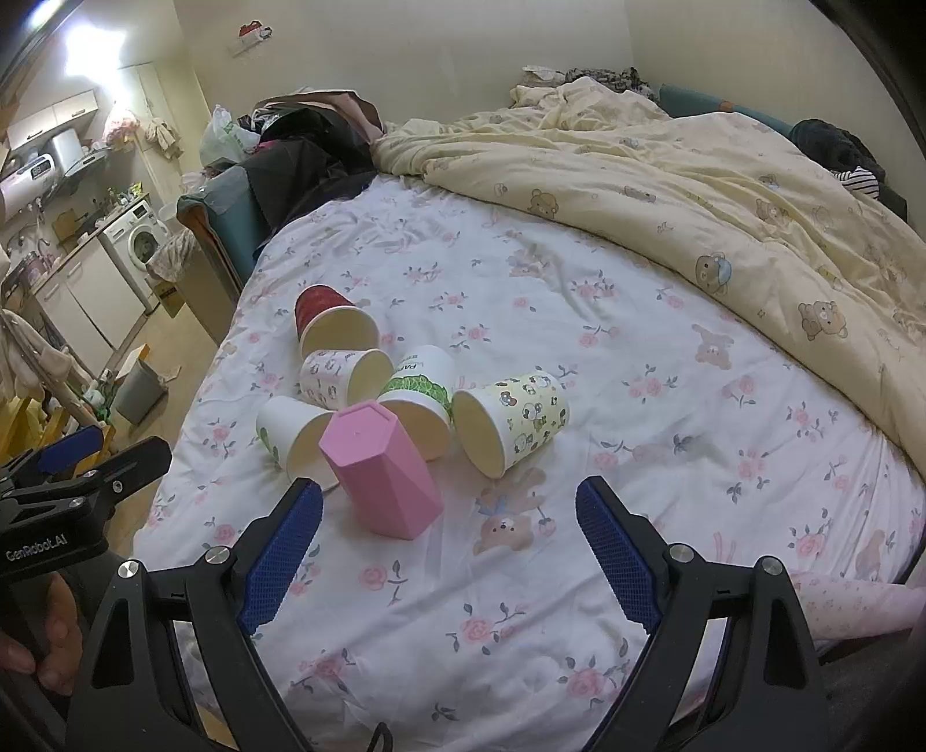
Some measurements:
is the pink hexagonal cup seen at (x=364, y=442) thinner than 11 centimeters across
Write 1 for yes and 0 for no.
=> 1
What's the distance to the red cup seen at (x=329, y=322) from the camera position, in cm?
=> 32.6
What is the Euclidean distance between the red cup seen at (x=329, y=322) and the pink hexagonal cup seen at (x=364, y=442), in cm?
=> 16.7
